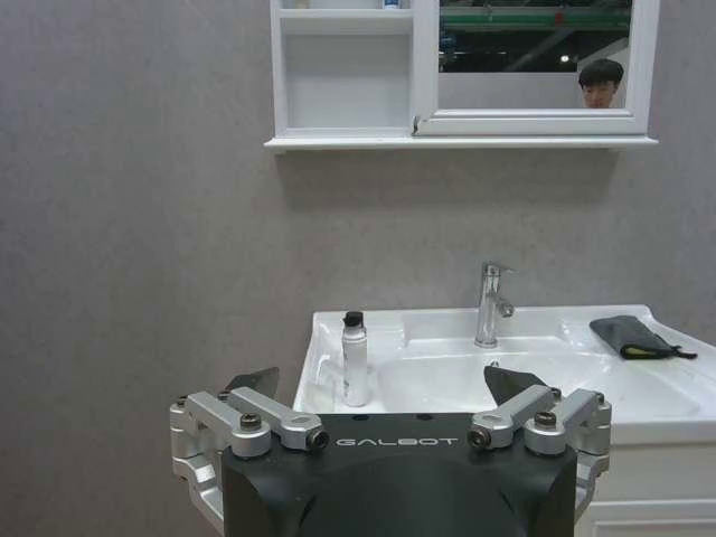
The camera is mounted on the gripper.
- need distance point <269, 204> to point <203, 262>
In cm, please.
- 20.7 centimetres
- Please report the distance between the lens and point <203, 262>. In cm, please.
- 102.0 centimetres
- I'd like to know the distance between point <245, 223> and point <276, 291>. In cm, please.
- 17.3 centimetres
